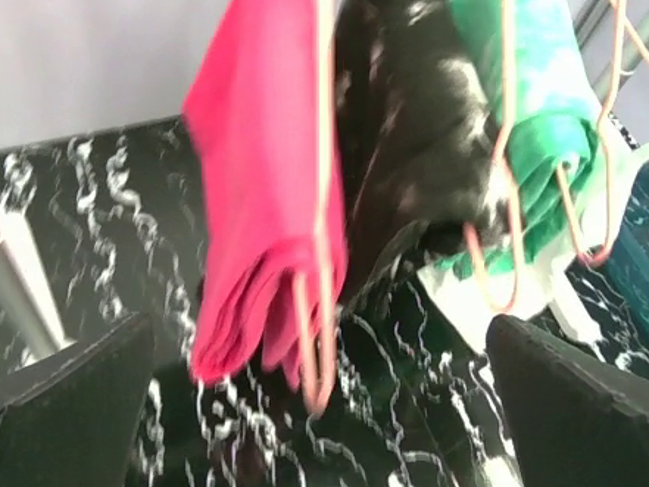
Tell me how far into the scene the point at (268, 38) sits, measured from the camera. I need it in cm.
The point at (268, 38) sits about 35.4 cm away.
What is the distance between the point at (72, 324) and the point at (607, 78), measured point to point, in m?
They're about 0.575 m apart.
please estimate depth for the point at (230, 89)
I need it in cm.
42.0 cm or so.
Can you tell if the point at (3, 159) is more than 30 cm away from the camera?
Yes.
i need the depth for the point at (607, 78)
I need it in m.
About 0.538 m from the camera.
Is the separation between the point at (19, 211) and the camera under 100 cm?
Yes.
